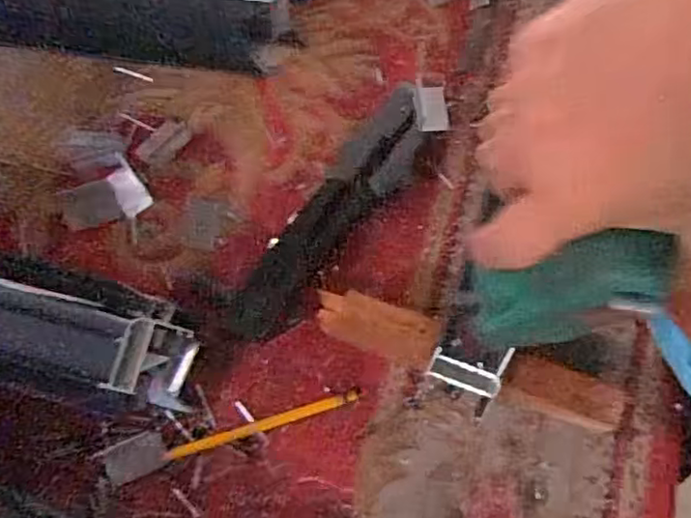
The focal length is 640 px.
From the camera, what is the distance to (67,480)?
0.439 metres

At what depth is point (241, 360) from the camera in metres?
0.483

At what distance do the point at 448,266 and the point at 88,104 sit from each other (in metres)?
0.336

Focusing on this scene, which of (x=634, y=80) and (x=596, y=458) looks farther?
(x=596, y=458)

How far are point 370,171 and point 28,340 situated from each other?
0.924 feet

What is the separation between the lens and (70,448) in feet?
1.461

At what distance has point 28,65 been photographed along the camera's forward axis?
1.819ft

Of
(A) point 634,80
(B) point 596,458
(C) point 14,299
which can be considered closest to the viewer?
(A) point 634,80

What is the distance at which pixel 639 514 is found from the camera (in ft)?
1.505

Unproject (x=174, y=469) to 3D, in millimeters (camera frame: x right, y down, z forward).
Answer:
(-123, 151, 457)

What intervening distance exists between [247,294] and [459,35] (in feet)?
0.989

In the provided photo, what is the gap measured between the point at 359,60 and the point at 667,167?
39.7 centimetres

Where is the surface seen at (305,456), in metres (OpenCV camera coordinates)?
(-0.029, 0.145, 0.468)

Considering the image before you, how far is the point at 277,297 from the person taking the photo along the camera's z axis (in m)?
0.489

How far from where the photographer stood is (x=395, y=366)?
48.4cm

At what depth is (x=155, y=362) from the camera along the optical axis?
0.440 meters

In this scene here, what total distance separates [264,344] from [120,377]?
0.109m

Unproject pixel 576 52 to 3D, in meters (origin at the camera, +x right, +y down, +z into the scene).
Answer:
(0.082, -0.073, 0.225)

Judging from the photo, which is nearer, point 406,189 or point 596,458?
point 596,458

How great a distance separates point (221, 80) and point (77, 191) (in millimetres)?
155

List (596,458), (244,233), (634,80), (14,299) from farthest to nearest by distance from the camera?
(244,233)
(596,458)
(14,299)
(634,80)

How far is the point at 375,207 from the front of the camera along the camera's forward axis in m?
0.518
